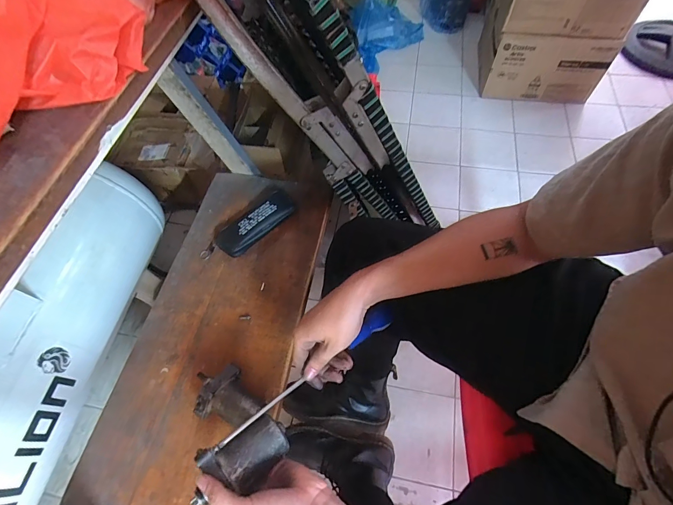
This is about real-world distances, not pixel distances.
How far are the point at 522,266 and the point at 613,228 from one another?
0.12m

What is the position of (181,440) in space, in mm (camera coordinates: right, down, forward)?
(-227, 276, 498)

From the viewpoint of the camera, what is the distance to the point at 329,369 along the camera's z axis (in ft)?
1.45

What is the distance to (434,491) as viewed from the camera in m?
0.77

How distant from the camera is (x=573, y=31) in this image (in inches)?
42.25

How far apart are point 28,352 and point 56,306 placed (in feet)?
0.28

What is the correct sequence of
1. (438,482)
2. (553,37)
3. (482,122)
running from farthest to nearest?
(482,122) → (553,37) → (438,482)

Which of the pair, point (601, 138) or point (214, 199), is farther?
point (601, 138)

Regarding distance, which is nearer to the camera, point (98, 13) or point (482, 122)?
point (98, 13)

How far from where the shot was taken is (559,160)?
3.845 ft

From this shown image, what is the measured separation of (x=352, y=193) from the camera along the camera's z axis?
2.196 feet

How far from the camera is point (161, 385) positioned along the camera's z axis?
533 millimetres

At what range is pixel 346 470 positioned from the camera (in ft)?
2.22

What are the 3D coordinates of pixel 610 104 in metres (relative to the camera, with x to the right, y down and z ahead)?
(0.988, -0.534, 1.241)

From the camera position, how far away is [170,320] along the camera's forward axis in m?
0.59

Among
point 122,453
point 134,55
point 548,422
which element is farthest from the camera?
point 122,453

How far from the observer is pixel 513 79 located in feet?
4.09

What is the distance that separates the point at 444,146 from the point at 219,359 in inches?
42.00

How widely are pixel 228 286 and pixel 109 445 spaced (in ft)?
0.93

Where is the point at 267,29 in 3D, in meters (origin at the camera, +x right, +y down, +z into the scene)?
(-0.175, -0.568, 0.872)

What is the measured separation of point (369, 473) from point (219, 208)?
61.1 cm

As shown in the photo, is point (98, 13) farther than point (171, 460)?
No

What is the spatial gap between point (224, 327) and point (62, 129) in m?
0.38
